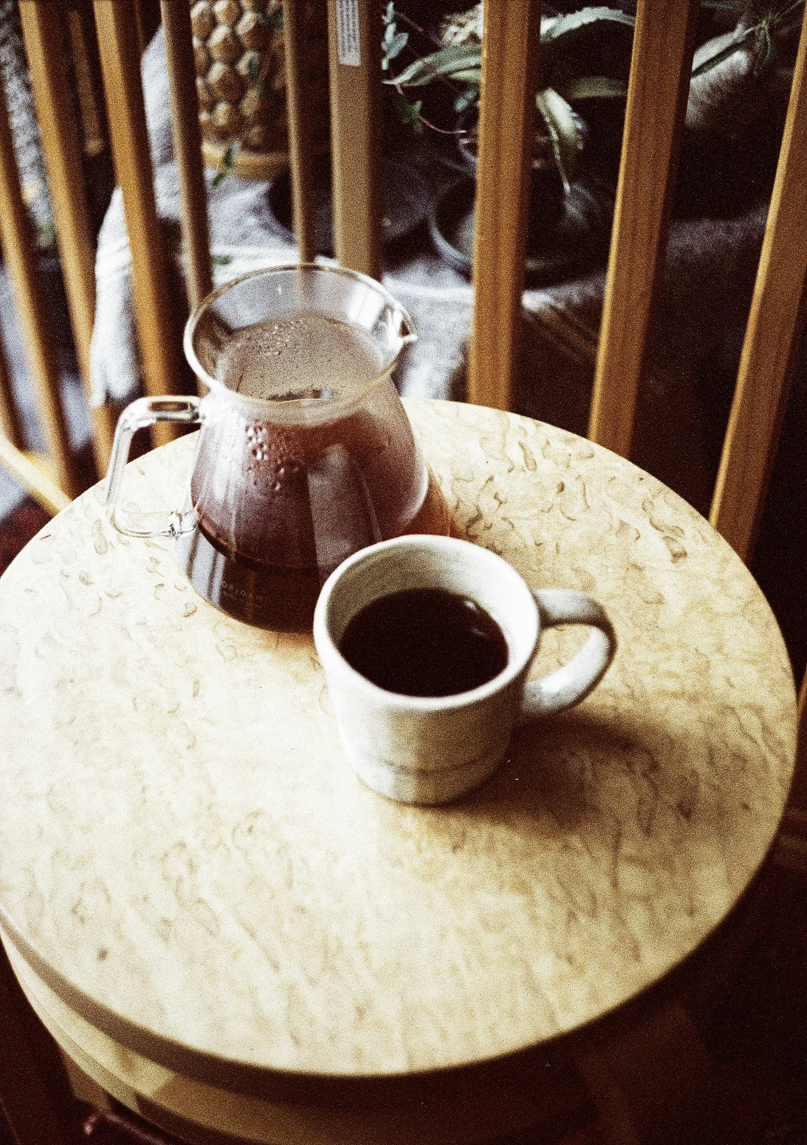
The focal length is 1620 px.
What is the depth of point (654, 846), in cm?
64.0
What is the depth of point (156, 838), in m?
0.649
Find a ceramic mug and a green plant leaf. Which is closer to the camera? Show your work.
Ceramic mug: at (460, 719), depth ≈ 59.5 cm
Green plant leaf: at (561, 132), depth ≈ 106.2 cm
Compare the depths: 59.5 < 106.2
Closer to the camera: ceramic mug
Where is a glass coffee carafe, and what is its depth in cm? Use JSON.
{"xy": [289, 440], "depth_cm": 64.8}
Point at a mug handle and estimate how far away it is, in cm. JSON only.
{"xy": [121, 457], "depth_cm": 69.1}
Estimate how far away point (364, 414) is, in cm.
65.6
